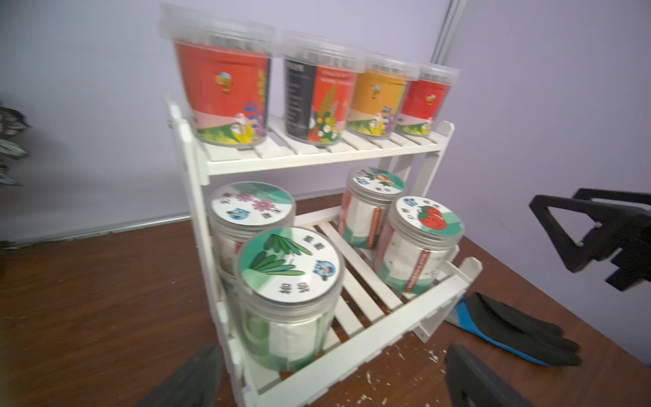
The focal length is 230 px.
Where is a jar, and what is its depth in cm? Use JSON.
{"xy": [423, 228], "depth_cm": 23.3}
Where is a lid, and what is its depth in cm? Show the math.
Pixel: (308, 48)
Endpoints: (281, 43), (364, 60)
Span in the image = √((364 − 281)² + (60 − 43)²) = 85 px
Real span ≈ 6.1 cm
Distance from the camera = focal length × real span ÷ span in the image = 230 × 6.1 ÷ 85 = 16.5 cm
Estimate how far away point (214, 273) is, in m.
0.200
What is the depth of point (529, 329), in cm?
41.5
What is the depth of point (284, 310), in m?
0.151
